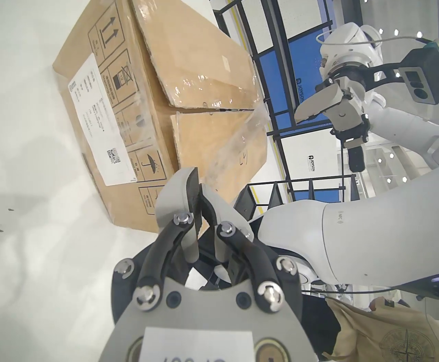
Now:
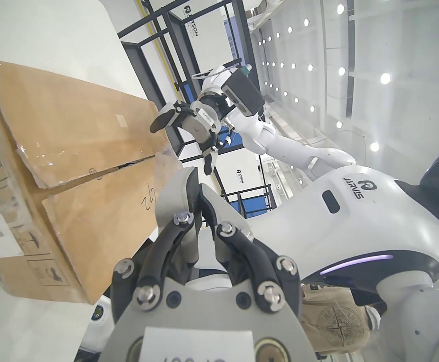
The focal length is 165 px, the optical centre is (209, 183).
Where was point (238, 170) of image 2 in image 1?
[311, 156]
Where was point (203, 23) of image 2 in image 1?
out of view
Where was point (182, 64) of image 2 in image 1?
[269, 26]
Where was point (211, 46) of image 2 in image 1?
[296, 10]
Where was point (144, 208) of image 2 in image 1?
[238, 162]
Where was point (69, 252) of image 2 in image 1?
hidden
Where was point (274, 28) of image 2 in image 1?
out of view
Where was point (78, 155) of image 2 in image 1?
[195, 85]
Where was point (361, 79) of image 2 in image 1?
out of view
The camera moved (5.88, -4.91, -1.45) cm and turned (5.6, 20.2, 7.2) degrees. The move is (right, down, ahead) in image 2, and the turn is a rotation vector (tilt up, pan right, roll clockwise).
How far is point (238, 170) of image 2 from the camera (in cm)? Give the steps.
In image 1: (311, 156)
Lens distortion: small
Corrected for the turn = (311, 156) rotated by (-5.6, -20.2, -7.2) degrees = (239, 167)
Shift in y = 167 - 170 = -3 px, too small to triangulate
Depth by eye: about 369.0 cm
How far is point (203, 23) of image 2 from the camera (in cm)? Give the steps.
In image 1: out of view, so can't triangulate
Depth by eye: about 227.2 cm
